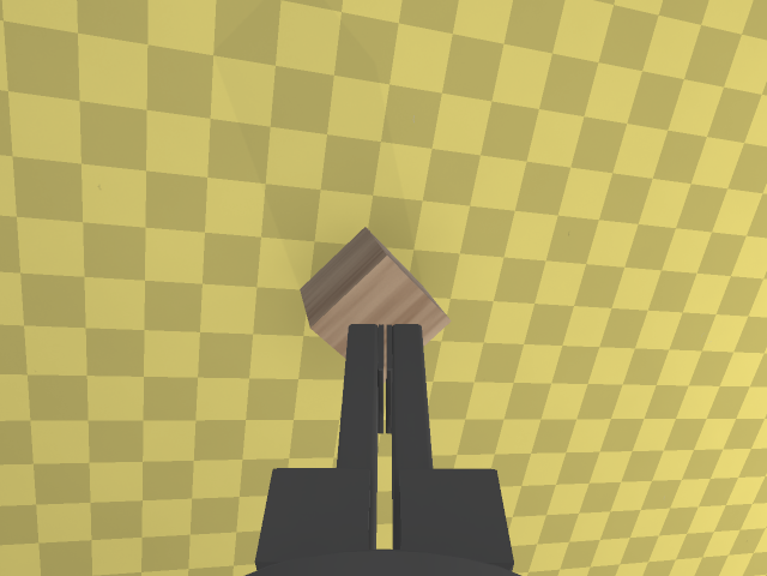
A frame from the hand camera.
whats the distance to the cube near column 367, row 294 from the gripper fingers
Around 0.071 meters
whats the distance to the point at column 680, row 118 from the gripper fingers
Around 0.205 meters
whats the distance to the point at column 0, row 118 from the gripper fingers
Around 0.166 meters
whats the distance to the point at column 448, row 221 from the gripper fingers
Around 0.123 meters
